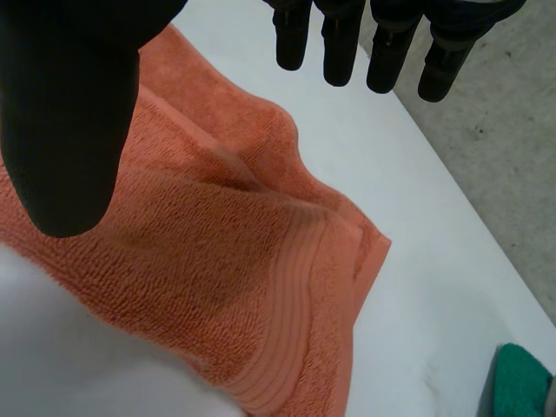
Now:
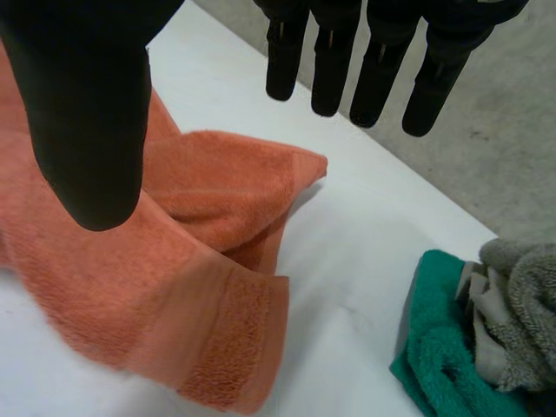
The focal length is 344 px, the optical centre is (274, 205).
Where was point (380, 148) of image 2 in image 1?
[469, 207]
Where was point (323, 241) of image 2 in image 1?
[417, 305]
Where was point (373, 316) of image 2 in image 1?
[452, 404]
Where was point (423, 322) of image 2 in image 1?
out of view
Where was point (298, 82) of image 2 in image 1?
[406, 111]
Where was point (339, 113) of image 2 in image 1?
[437, 156]
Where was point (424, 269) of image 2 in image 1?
[508, 367]
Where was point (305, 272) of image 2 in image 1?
[400, 337]
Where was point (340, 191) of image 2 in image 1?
[434, 249]
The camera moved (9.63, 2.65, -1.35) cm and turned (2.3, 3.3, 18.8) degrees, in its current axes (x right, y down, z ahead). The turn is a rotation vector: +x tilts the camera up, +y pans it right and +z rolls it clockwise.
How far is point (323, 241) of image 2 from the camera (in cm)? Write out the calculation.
Match in image 1: (417, 305)
Lens distortion: small
Without the rotation = (417, 305) rotated by (-2.3, -3.3, -18.8) degrees = (422, 270)
Parallax in x = 422 − 323 = 99 px
Pixels from centre = 422 − 274 = 148 px
Depth = (focal length × move right − pixels from centre × move ahead) / parallax = (344 × 9.63 − 148 × (-1.35)) / 99 = (3312.72 − (-199.8)) / 99 = 3512.52 / 99 = 35.5 cm
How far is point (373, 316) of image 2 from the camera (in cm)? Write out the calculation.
Match in image 1: (452, 404)
Lens distortion: small
Without the rotation = (452, 404) rotated by (-2.3, -3.3, -18.8) degrees = (487, 351)
Parallax in x = 487 − 373 = 114 px
Pixels from centre = 487 − 274 = 213 px
Depth = (focal length × move right − pixels from centre × move ahead) / parallax = (344 × 9.63 − 213 × (-1.35)) / 114 = (3312.72 − (-287.55)) / 114 = 3600.27 / 114 = 31.6 cm
